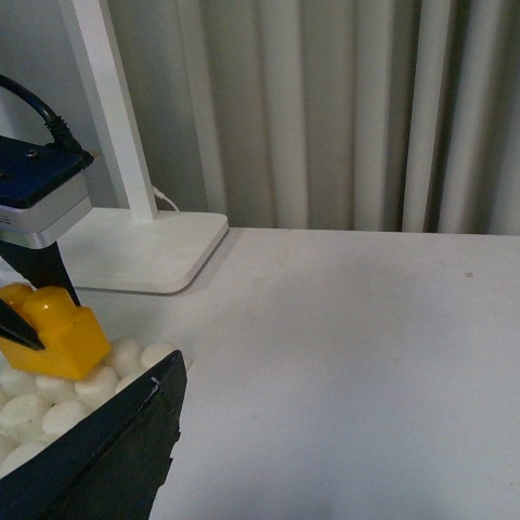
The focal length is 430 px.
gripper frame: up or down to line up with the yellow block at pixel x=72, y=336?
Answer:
Down.
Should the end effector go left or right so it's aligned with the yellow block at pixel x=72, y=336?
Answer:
Left.
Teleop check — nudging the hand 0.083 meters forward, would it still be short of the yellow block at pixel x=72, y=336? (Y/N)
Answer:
Y.
